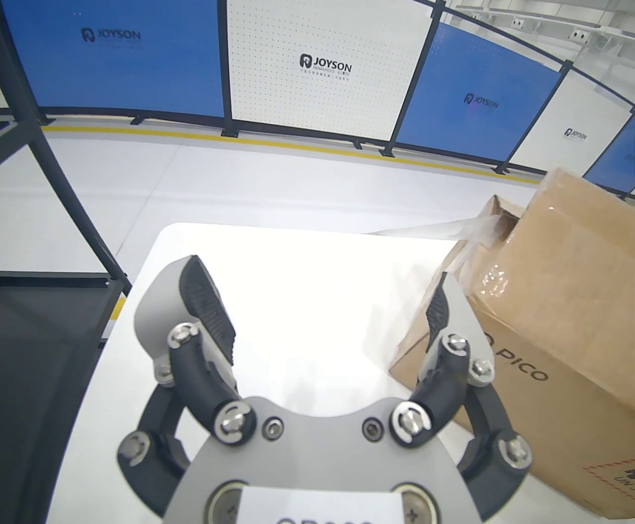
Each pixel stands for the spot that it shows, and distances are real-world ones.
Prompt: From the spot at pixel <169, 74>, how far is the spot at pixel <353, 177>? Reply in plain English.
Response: Measured in 3D, the distance from the spot at pixel <169, 74> to the spot at pixel <353, 177> is 1.57 m.

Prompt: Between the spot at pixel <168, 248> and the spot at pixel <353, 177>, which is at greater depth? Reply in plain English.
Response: Looking at the spot at pixel <168, 248> and the spot at pixel <353, 177>, the one further back is the spot at pixel <353, 177>.

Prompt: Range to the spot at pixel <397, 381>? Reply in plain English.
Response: Looking through the camera, the spot at pixel <397, 381> is about 0.29 m away.

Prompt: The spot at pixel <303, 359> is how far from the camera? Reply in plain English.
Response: The spot at pixel <303, 359> has a depth from the camera of 0.29 m.

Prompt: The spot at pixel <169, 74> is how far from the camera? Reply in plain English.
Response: Relative to the camera, the spot at pixel <169, 74> sits at a depth of 1.63 m.

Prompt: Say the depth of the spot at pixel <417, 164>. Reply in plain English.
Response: The distance between the camera and the spot at pixel <417, 164> comes out to 2.35 m.

